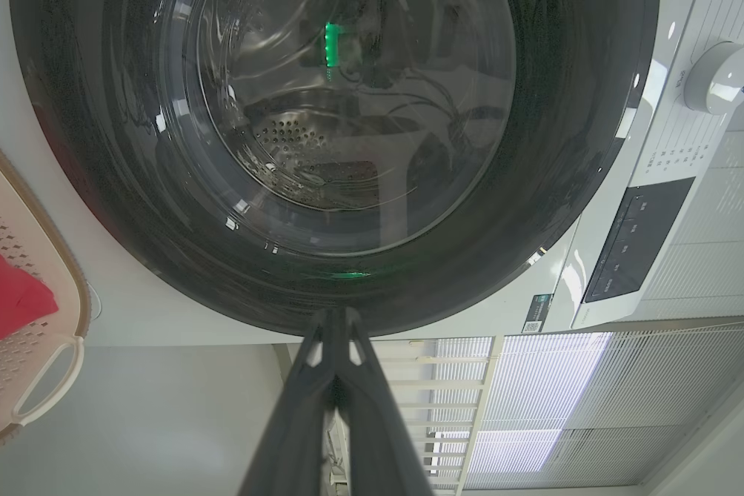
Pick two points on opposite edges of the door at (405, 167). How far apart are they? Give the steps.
Real span ≈ 48.0 cm
Opposite edges: (62, 167), (601, 167)
Apparent span = 601 - 62 = 539 px
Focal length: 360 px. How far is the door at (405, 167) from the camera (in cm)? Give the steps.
Distance from the camera = focal length * real span / apparent span = 360 * 48.0 / 539 = 32.1 cm
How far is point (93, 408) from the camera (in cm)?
61.5
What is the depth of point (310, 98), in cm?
34.4
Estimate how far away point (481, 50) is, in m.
0.288
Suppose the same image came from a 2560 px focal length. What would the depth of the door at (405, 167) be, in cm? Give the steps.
Distance from the camera = focal length * real span / apparent span = 2560 * 48.0 / 539 = 228.0 cm
